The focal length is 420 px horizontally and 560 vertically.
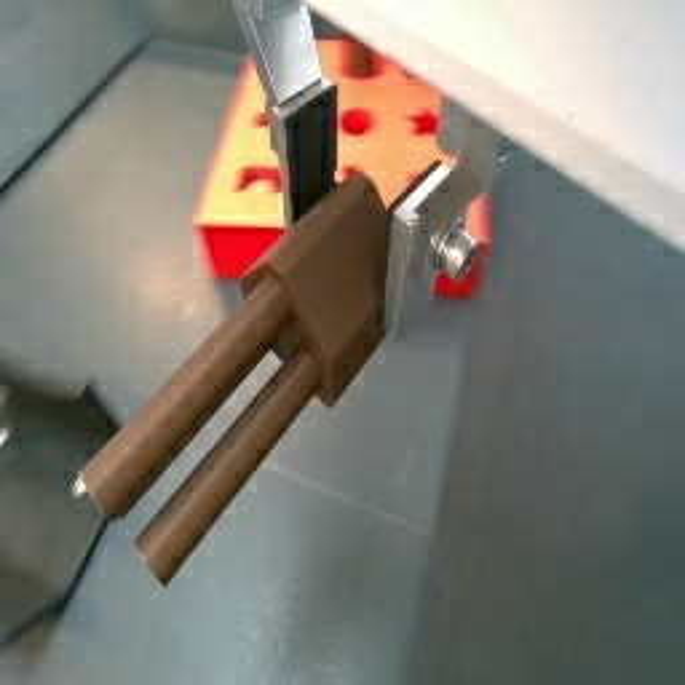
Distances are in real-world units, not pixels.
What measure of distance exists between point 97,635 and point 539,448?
0.300 meters

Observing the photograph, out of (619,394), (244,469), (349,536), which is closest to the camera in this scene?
(244,469)

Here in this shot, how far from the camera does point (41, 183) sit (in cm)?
45.0

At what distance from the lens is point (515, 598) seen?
250 millimetres

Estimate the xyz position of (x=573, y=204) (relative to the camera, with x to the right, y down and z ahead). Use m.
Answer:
(0.231, -0.100, 0.400)

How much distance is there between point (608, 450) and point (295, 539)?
8.70 inches

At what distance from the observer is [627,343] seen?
32.8 cm

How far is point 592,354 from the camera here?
0.325 meters

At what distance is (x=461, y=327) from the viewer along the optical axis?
13.41 inches

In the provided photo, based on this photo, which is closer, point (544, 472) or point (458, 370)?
point (544, 472)

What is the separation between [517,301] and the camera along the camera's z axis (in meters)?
0.349

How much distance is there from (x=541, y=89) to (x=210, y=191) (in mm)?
331

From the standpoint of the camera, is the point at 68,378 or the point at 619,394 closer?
the point at 619,394

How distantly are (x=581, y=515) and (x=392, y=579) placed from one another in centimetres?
12.9

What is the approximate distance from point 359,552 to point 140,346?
8.57 inches

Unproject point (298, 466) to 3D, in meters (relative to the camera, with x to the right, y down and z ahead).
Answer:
(-0.026, 0.065, 0.292)

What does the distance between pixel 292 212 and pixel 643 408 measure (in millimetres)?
299

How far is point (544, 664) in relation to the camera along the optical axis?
23.3cm

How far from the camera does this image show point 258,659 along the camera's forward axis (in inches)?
9.45

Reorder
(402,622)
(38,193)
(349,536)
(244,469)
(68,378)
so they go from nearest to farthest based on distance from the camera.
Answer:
(244,469), (402,622), (349,536), (68,378), (38,193)

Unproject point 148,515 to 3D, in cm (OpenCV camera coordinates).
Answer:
(-12.6, 8.8, 28.1)

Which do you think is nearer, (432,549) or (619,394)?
(432,549)

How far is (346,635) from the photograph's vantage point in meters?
0.244
